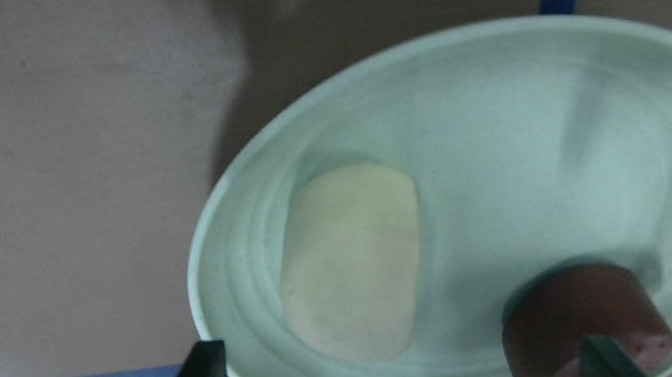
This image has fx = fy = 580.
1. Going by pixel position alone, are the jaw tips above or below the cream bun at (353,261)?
Below
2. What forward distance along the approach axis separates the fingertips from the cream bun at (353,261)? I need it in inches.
0.4 in
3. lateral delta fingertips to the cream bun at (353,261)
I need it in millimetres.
Left 13 mm
